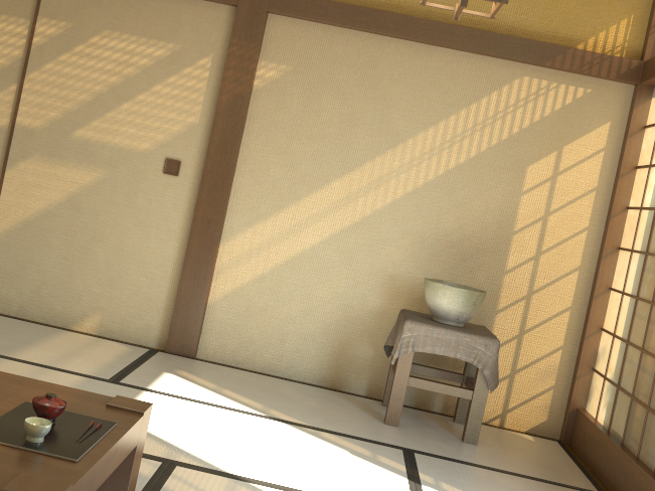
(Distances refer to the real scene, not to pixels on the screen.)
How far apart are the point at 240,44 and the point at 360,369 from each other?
2.16 m

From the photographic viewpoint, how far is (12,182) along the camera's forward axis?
567 cm

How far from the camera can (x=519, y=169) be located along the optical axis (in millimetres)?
5554

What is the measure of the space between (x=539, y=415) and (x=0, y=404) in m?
3.74

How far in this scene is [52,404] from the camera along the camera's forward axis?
261cm

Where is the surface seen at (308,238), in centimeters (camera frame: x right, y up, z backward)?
(-12, 4, -562)

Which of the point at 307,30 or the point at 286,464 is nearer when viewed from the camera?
the point at 286,464

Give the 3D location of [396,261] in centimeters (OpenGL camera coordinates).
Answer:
(43, -10, -561)

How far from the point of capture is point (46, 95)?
5632 millimetres

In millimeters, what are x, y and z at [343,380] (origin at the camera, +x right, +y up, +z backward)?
(99, -845, -5655)

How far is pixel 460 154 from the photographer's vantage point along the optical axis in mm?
5558

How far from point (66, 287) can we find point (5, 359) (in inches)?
45.3

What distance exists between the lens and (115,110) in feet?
18.4

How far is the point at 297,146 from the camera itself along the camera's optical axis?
5.59 m

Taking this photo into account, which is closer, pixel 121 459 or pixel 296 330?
pixel 121 459

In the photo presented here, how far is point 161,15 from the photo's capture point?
18.3 feet

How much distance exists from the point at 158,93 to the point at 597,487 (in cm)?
342

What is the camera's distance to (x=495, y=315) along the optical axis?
560 centimetres

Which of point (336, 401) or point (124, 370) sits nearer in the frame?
point (124, 370)

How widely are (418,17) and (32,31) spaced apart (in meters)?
2.46

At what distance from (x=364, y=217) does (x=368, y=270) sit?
33 cm

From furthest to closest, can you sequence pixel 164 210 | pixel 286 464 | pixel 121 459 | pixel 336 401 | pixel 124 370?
pixel 164 210
pixel 336 401
pixel 124 370
pixel 286 464
pixel 121 459

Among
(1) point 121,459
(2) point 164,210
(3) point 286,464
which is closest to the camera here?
(1) point 121,459
